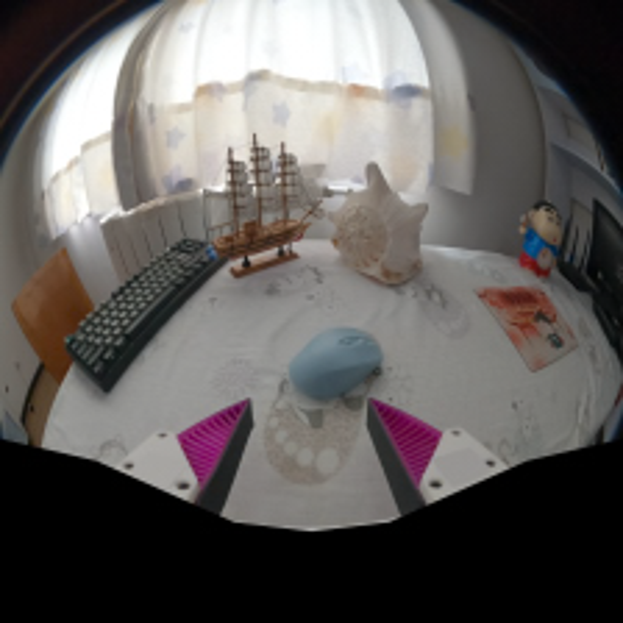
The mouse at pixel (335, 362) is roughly 62 mm across.
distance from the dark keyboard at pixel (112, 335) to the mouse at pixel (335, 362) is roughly 281 mm
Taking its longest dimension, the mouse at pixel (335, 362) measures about 91 mm.
